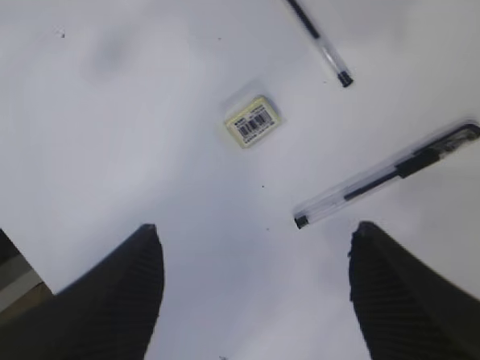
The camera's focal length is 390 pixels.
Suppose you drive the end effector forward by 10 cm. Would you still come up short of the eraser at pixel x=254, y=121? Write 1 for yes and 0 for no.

1

